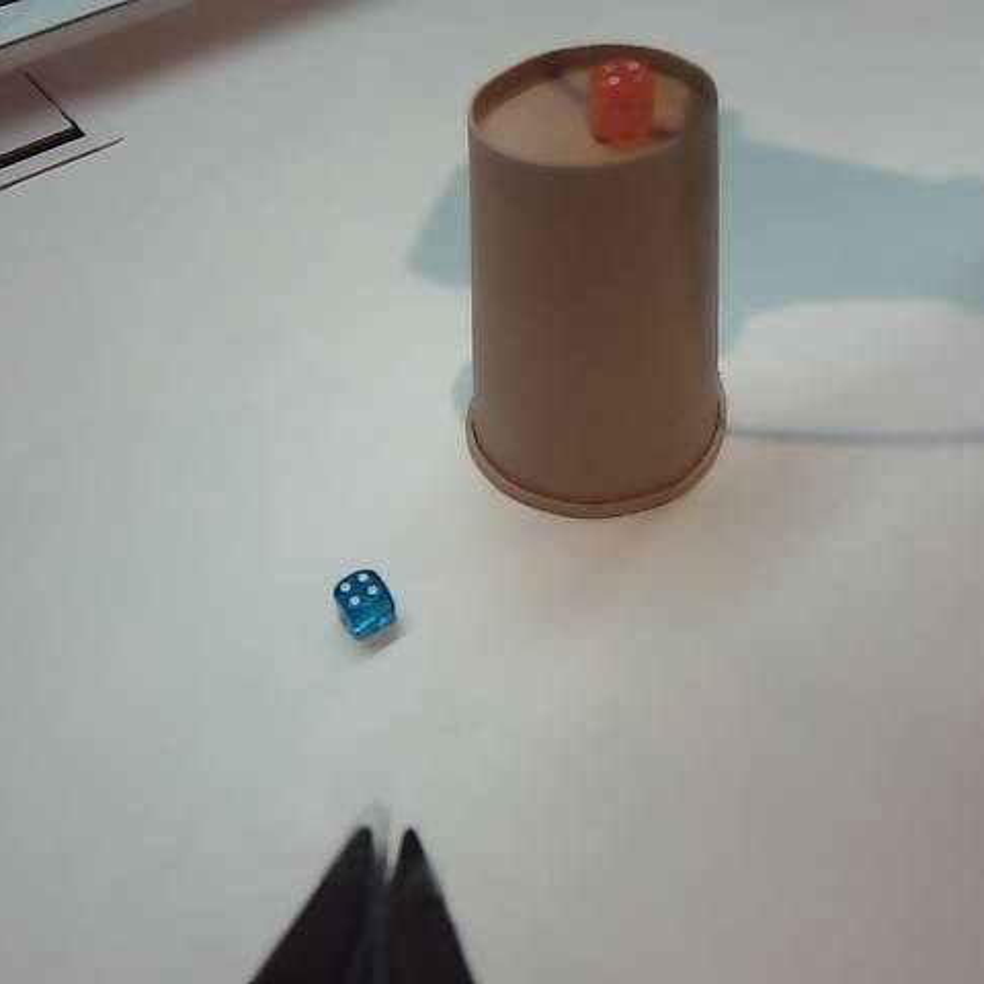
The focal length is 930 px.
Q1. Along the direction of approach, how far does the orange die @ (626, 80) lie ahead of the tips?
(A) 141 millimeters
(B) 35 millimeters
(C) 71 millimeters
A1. (A)

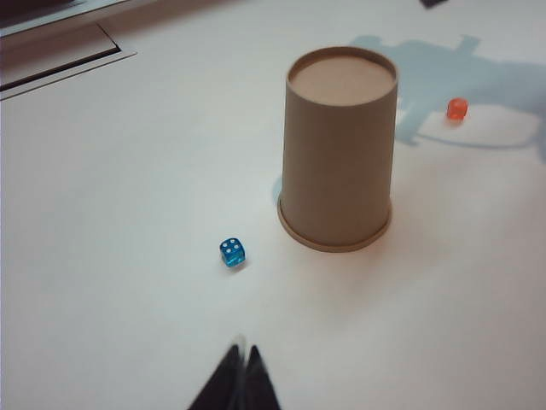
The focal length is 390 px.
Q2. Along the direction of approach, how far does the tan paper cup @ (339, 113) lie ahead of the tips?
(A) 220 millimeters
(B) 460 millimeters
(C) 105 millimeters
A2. (C)

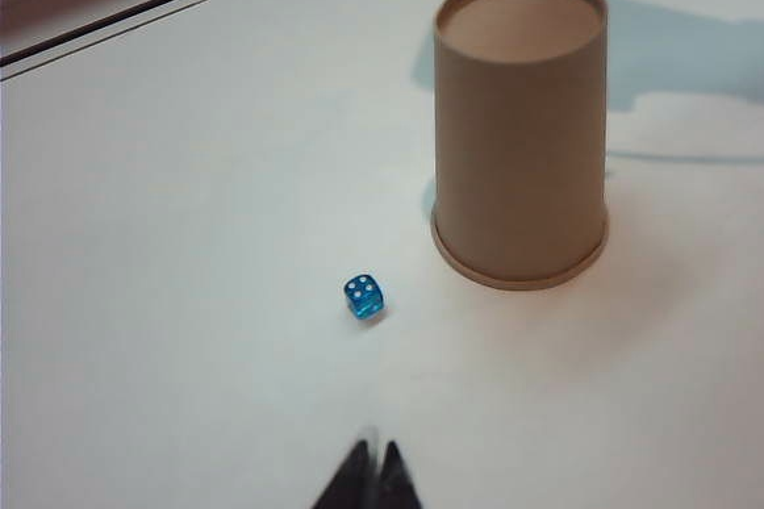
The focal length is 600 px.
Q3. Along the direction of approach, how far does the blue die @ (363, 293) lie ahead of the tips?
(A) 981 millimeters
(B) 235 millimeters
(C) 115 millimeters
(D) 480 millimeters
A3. (C)

